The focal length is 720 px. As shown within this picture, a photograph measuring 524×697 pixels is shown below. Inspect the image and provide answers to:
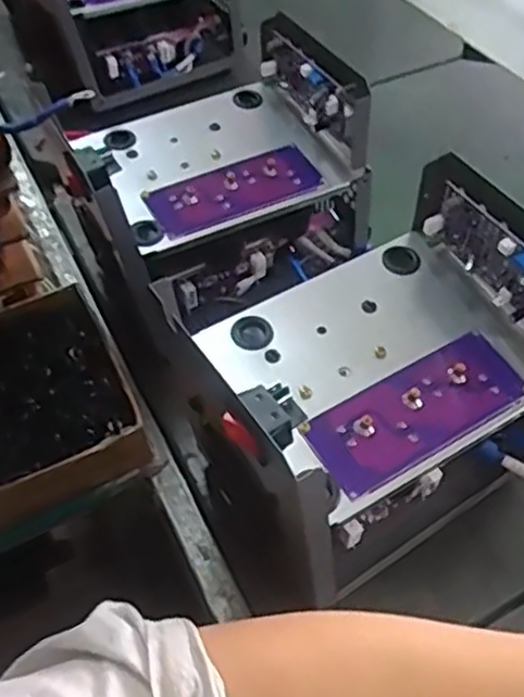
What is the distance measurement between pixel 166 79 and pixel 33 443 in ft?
1.74

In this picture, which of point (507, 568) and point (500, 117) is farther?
point (500, 117)

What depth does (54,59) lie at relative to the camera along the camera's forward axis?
976 millimetres

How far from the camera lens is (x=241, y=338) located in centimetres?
45.5

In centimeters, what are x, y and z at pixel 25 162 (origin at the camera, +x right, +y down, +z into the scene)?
(-26.6, -21.1, 82.7)

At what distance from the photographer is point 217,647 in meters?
0.31

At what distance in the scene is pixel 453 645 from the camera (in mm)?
274

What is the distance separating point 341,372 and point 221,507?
0.16 metres

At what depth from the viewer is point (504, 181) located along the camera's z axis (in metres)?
0.74

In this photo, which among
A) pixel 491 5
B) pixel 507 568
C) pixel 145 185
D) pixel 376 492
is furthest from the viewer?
pixel 491 5

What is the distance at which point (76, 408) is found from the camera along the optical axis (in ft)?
1.83

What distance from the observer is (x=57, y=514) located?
54.9 centimetres

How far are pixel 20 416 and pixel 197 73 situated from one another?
0.54 m

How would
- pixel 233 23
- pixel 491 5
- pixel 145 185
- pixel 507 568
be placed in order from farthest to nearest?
pixel 491 5 > pixel 233 23 > pixel 145 185 > pixel 507 568

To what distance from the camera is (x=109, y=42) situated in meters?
0.83

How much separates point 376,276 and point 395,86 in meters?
0.46

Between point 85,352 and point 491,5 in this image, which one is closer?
point 85,352

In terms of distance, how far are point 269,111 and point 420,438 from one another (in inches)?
13.52

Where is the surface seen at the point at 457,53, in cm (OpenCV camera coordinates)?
(26.3, -39.7, 95.3)

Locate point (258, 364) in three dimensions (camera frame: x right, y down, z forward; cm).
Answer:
(-0.2, 0.9, 44.5)

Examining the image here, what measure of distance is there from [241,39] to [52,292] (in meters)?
0.48

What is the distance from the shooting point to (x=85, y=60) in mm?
837

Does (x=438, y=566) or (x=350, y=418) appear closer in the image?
(x=350, y=418)
